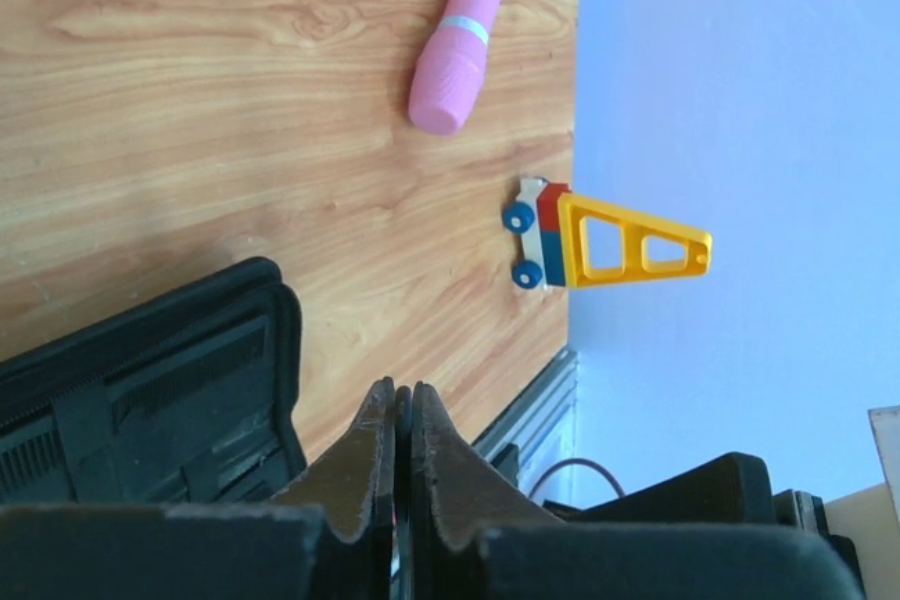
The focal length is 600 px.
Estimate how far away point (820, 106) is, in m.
0.56
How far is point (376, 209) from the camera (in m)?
0.39
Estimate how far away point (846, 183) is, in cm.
57.1
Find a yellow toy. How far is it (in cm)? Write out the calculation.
Pixel: (547, 216)
Edge pixels: (516, 233), (698, 228)
Span in pixels = √((698 - 516)² + (233 - 228)²) = 182 px
Actual span ≈ 15.6 cm
Depth = focal length · actual span / span in pixels = 600 · 15.6 / 182 = 51.4 cm
